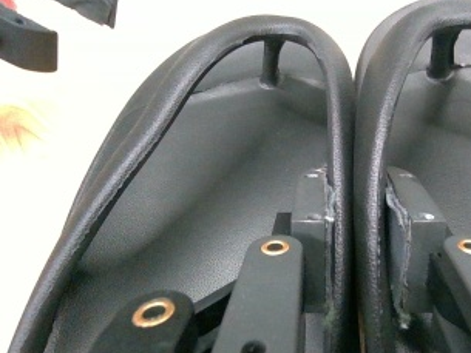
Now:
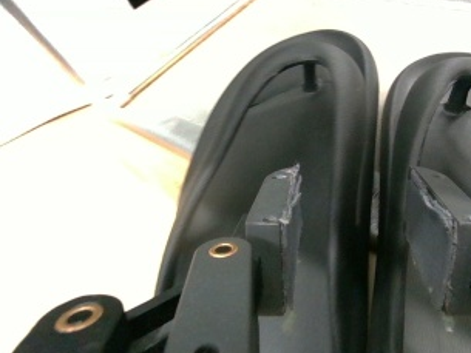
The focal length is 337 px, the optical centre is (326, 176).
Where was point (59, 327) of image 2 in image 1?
on the gripper
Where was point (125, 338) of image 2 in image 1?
on the gripper
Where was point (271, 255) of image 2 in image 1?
on the gripper
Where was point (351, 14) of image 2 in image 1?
out of view
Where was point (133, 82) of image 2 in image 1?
out of view
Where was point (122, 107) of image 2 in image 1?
out of view
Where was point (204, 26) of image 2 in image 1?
out of view
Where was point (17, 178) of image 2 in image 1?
out of view
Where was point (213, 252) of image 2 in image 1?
on the gripper
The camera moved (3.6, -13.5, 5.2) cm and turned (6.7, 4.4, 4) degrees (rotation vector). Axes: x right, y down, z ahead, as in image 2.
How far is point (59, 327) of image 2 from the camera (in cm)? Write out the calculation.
Match in image 1: it moves with the camera, so can't triangulate
Estimated depth ≈ 5.1 cm
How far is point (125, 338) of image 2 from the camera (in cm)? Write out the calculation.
Match in image 1: it moves with the camera, so can't triangulate
Estimated depth ≈ 5.6 cm
